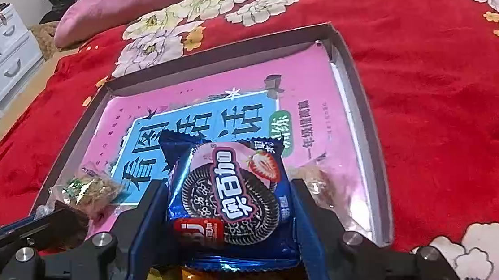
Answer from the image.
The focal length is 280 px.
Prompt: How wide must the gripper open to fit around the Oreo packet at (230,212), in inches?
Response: 2.0 in.

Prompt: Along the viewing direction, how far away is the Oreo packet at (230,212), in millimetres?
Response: 103 mm.

